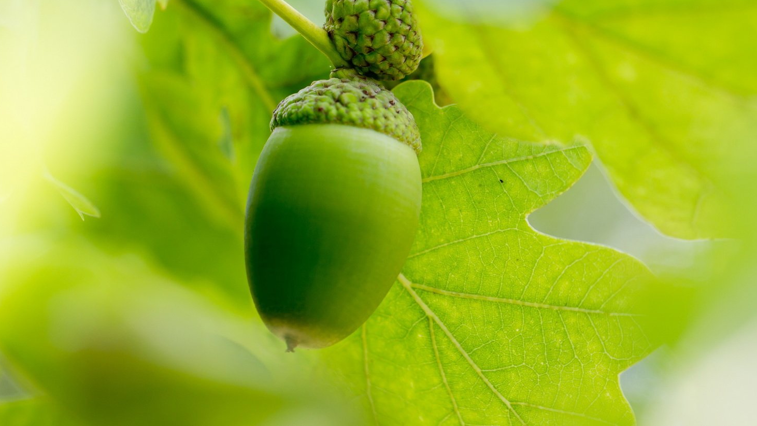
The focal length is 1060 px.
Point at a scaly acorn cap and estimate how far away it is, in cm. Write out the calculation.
Position in the image: (349, 108)
Opposite edges: (281, 101), (415, 121)
Size in the image = sqrt((415 - 281)^2 + (121 - 101)^2) = 135 px
Real size: about 1.3 cm
Depth = focal length * real size / size in the image = 1060 * 1.3 / 135 = 10.2 cm
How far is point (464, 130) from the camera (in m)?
0.112
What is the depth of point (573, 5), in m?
0.093
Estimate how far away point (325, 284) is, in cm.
9.4
